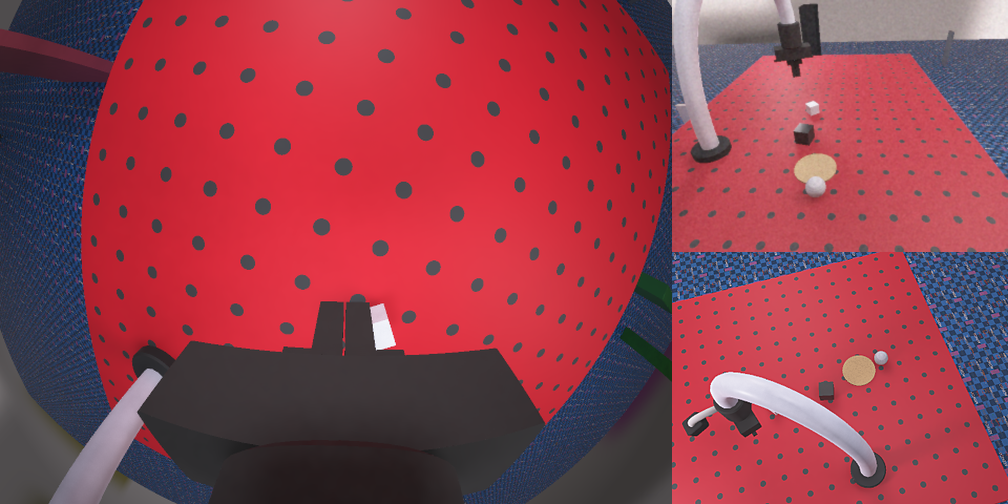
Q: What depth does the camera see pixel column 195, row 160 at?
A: 0.217 metres
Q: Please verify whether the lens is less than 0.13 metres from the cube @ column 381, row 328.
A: No
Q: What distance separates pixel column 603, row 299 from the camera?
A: 0.249 metres
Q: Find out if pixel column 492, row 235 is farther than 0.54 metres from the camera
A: No
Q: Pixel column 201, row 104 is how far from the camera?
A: 0.201 metres
